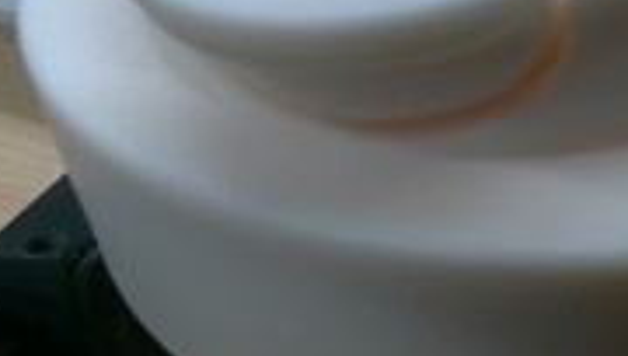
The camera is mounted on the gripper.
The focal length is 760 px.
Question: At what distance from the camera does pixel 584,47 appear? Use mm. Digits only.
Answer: 46

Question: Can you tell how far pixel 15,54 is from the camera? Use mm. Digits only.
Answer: 411

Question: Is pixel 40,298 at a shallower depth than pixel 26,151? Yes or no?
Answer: Yes.

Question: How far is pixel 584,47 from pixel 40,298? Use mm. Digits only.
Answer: 53

